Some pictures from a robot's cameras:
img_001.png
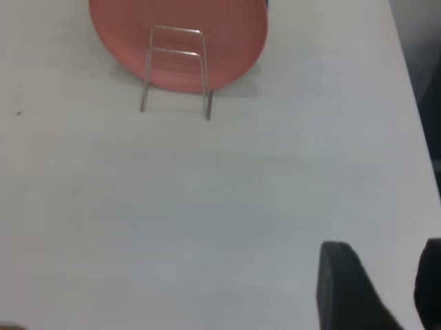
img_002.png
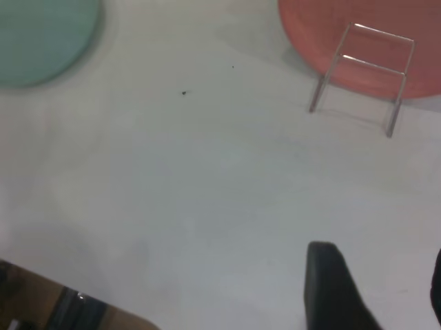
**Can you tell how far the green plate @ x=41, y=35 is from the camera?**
54.9cm

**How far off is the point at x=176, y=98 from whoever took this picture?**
49.9cm

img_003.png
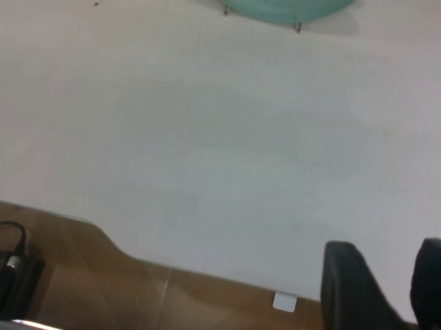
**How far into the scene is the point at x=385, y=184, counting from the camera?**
42.7cm

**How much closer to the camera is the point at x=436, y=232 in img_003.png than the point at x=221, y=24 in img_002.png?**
11.8cm

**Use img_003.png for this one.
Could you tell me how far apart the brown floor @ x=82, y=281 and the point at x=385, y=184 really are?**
104.8cm

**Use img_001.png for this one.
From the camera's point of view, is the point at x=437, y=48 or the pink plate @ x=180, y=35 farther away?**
the point at x=437, y=48

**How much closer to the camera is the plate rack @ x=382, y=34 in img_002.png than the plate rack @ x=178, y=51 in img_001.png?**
10.8cm

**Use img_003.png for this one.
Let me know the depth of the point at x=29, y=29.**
48.0cm

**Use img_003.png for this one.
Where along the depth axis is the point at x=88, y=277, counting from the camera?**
125.2cm

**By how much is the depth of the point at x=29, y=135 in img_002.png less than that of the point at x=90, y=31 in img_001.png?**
10.6cm

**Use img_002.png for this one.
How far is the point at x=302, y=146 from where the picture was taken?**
45.7cm

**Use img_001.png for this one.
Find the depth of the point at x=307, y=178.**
51.0cm

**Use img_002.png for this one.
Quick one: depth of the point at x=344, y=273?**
10.5cm

